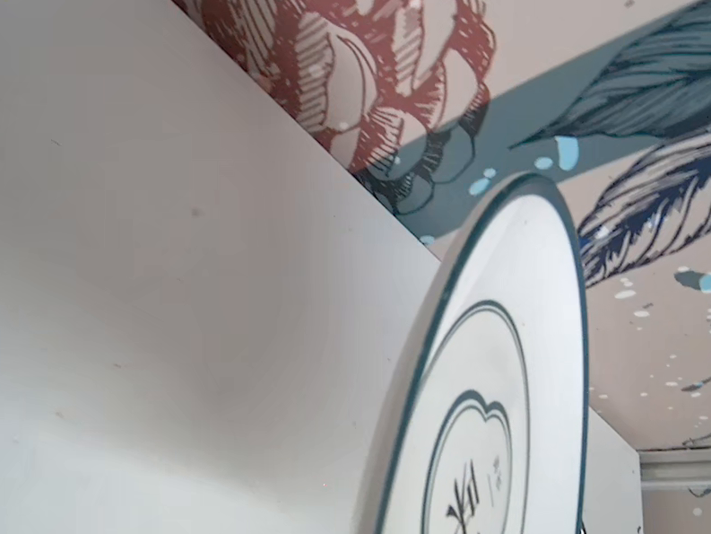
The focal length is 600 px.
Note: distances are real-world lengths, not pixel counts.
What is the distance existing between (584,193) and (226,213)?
24.2cm

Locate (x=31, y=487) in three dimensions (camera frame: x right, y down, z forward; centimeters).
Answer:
(-10.4, 6.6, 18.3)

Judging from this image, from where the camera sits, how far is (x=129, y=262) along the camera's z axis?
23.0 centimetres

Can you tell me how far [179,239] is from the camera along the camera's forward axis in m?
0.254

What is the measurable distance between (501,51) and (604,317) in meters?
0.292

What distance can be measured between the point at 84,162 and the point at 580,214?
31.9 cm

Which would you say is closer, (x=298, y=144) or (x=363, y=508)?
(x=363, y=508)

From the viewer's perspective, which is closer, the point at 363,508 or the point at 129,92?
the point at 363,508

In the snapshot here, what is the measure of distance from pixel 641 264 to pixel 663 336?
0.407 feet

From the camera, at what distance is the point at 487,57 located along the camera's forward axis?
323mm

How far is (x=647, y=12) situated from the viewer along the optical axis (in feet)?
0.978

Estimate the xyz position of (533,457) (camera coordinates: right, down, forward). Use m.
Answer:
(0.056, 0.057, 0.188)

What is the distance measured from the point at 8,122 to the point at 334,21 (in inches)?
6.37

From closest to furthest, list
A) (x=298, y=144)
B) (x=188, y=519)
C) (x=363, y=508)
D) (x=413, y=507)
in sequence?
(x=363, y=508) < (x=413, y=507) < (x=188, y=519) < (x=298, y=144)

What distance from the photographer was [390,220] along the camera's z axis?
39.6 cm

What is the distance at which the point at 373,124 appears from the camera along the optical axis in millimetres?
361

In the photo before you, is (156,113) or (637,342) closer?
(156,113)

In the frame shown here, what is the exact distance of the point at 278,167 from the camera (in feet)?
1.039

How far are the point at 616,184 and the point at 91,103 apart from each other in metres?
0.309

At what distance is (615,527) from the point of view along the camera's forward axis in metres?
0.648

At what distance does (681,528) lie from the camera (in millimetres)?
770

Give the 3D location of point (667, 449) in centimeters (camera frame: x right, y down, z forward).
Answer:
(40.7, 22.6, 79.0)

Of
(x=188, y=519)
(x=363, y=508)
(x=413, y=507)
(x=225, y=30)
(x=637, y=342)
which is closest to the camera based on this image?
(x=363, y=508)
